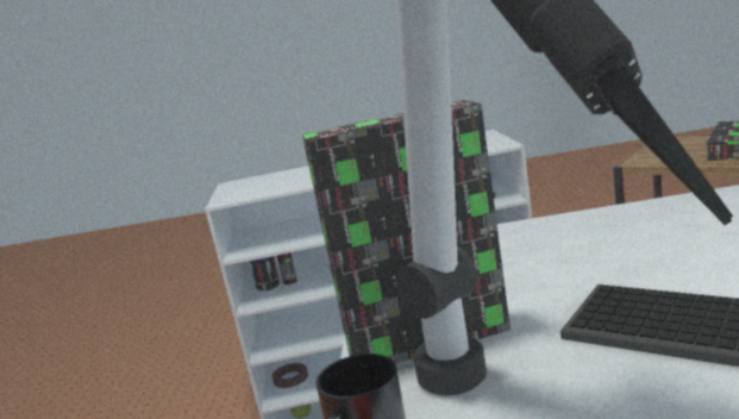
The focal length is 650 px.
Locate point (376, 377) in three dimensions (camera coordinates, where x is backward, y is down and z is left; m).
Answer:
(-0.629, 0.162, -0.007)

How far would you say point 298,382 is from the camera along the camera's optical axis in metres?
2.079

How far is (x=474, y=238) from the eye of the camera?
75.0cm

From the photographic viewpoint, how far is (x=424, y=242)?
2.118ft

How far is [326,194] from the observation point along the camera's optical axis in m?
0.698

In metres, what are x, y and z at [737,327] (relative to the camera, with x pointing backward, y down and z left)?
(-0.674, 0.124, -0.384)

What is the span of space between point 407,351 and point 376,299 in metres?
0.079

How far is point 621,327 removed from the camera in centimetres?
72.1

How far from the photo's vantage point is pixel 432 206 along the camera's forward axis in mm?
628

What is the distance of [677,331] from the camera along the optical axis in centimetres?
69.0

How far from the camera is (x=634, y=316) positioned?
2.414 ft

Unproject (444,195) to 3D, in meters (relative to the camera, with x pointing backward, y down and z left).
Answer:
(-0.627, -0.013, -0.072)

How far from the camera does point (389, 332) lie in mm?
754
